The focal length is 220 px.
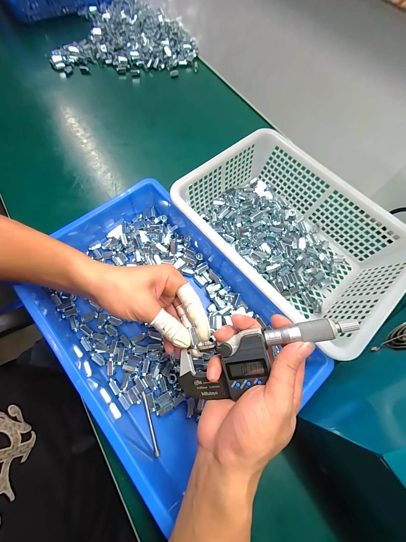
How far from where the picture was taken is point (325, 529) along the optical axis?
10.80 inches

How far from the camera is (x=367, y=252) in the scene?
0.384 m

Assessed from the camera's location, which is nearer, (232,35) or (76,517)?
(76,517)

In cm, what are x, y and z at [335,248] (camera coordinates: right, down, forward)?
(23.0, -4.3, 40.8)

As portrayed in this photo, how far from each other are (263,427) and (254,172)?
0.407 meters

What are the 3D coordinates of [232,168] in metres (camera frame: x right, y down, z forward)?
(0.049, -0.181, 0.384)

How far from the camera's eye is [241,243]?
0.369 meters

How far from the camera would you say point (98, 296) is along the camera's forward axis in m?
0.210

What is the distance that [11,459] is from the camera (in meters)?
0.240

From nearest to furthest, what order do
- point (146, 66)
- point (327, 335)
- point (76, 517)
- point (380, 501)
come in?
point (327, 335) < point (380, 501) < point (76, 517) < point (146, 66)

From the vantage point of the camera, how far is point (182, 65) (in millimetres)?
555

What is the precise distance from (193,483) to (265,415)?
0.086 meters

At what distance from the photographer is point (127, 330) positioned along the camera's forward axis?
31.9cm

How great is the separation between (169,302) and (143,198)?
0.203 m

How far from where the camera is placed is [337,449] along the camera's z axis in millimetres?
276

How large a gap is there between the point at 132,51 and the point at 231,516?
0.854m

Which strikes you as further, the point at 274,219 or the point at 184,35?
the point at 184,35

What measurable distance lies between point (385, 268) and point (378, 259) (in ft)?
0.092

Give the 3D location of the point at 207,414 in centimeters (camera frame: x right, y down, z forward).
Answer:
(0.2, 12.6, 20.6)

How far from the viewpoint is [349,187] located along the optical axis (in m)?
0.354

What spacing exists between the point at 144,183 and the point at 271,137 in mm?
231

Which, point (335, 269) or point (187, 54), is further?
point (187, 54)

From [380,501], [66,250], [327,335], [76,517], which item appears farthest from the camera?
[76,517]
